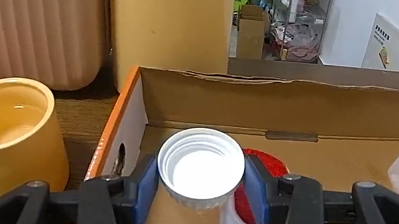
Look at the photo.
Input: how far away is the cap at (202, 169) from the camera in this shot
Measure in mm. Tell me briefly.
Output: The camera is 146 mm from the cap at (202, 169).
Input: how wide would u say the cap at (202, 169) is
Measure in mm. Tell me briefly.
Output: Close to 37 mm.
